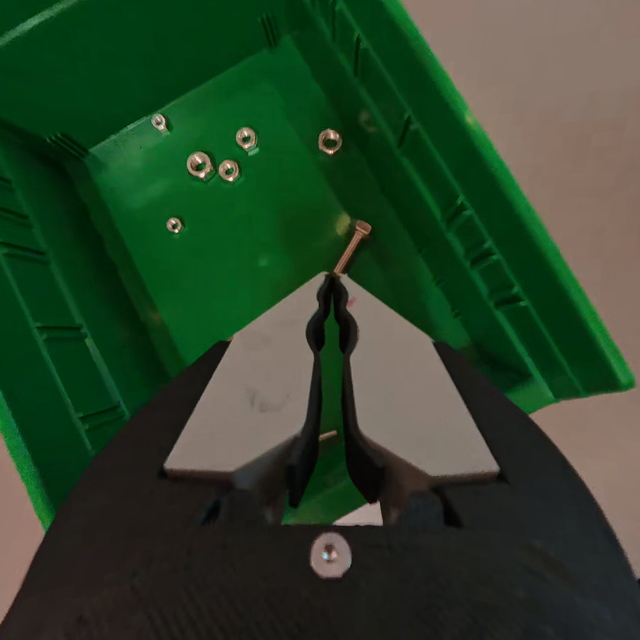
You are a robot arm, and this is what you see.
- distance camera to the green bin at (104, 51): 20.0 centimetres
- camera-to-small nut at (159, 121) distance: 24.4 centimetres
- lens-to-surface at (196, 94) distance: 24.6 centimetres
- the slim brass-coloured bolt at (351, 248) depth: 22.4 centimetres
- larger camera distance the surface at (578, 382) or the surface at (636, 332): the surface at (636, 332)
